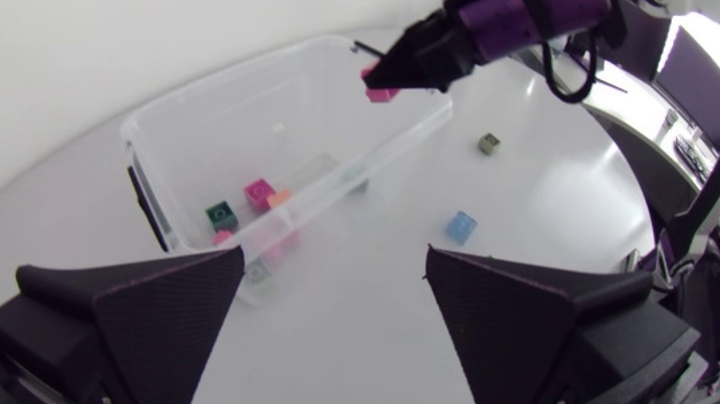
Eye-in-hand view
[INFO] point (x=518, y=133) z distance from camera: 57.5 centimetres.
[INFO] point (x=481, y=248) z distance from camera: 39.2 centimetres.
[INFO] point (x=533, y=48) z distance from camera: 100.4 centimetres.
